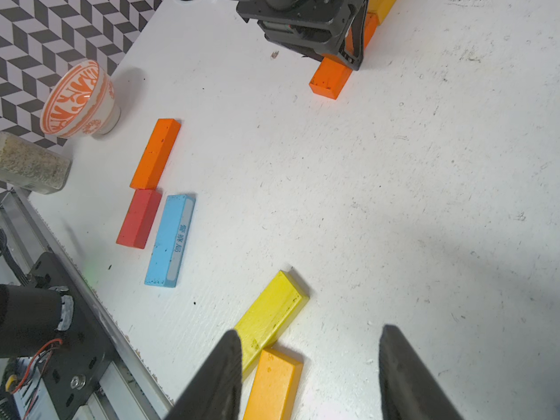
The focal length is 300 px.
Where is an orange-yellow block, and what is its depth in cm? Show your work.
Pixel: (152, 162)
Edge pixels: (142, 188), (169, 119)
Span in pixels = √((169 - 142)² + (188 - 119)²) = 74 px
Real span ≈ 8.4 cm
Depth = focal length · real span / span in pixels = 300 · 8.4 / 74 = 34.1 cm
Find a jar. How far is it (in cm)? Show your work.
Pixel: (1, 155)
Edge pixels: (0, 179), (16, 136)
Span in pixels = √((16 - 0)² + (179 - 136)²) = 46 px
Real span ≈ 5.8 cm
Depth = focal length · real span / span in pixels = 300 · 5.8 / 46 = 37.8 cm
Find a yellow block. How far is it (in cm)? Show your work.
Pixel: (277, 374)
Edge pixels: (251, 388), (294, 400)
Span in pixels = √((294 - 251)² + (400 - 388)²) = 45 px
Real span ≈ 3.0 cm
Depth = focal length · real span / span in pixels = 300 · 3.0 / 45 = 20.0 cm
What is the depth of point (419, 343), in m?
0.187
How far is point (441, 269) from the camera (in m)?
0.197
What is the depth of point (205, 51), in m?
0.412
